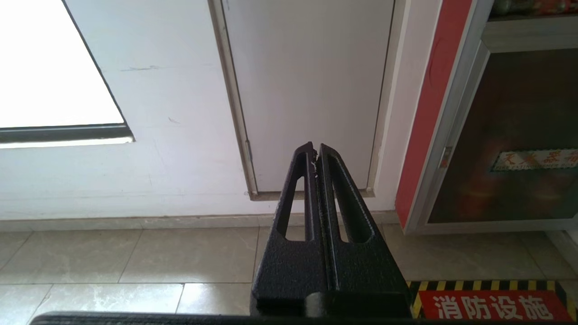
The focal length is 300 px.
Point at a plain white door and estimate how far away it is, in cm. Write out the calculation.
Location: (311, 90)
Opposite edges: (240, 96), (379, 96)
Size in the image = 379 - 240 = 139 px
Actual size ≈ 50.1 cm
Distance = focal length * actual size / size in the image = 300 * 50.1 / 139 = 108.1 cm
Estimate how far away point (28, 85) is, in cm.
110.3
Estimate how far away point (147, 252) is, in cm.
139.7
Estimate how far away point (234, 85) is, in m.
1.035
